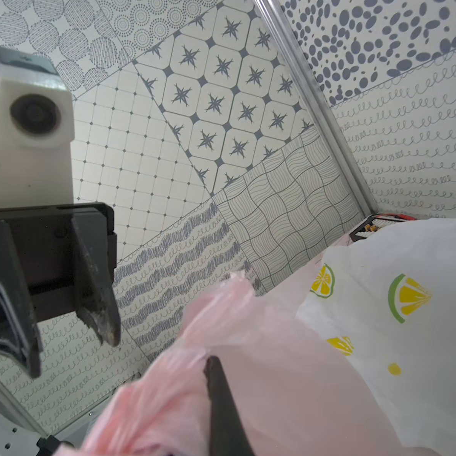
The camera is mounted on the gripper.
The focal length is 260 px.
What's the z-distance of the lemon-printed bag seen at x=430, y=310 from the camera? Answer in cm. No need to be exact. Answer: roughly 34 cm
How far left or right of the fingertips is the lemon-printed bag? Answer in cm. No need to be exact. Answer: 30 cm right
